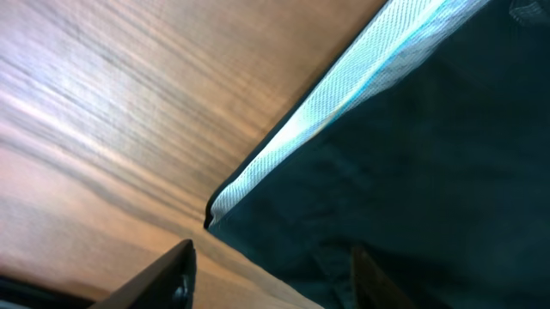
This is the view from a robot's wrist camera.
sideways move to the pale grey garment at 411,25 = 0.07 m right
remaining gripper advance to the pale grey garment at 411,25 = 0.08 m
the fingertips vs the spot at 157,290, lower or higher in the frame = higher
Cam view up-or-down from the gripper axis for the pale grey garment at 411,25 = up
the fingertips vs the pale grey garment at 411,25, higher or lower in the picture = lower
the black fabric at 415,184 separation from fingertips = 0.13 m
